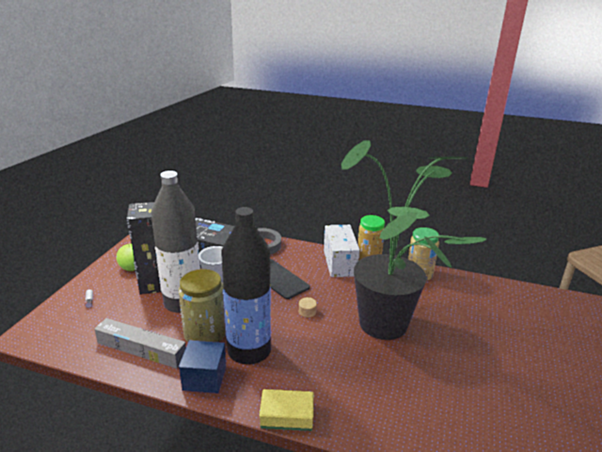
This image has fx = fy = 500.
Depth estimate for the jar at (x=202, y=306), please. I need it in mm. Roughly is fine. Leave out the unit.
959

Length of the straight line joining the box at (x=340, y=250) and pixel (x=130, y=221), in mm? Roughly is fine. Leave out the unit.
484

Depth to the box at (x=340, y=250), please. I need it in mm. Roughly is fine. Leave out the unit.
1204

